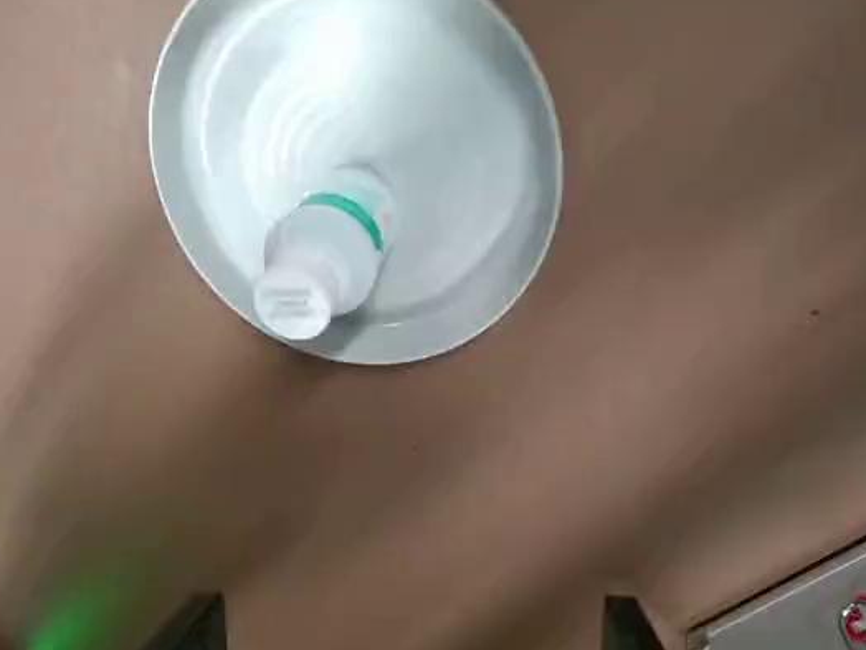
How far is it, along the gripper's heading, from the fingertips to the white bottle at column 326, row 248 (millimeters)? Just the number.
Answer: 91
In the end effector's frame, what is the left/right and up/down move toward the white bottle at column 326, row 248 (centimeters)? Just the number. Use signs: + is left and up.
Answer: (4.0, 9.4)
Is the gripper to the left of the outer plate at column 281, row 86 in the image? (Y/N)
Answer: N.
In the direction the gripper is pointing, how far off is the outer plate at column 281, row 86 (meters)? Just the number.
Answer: 0.145
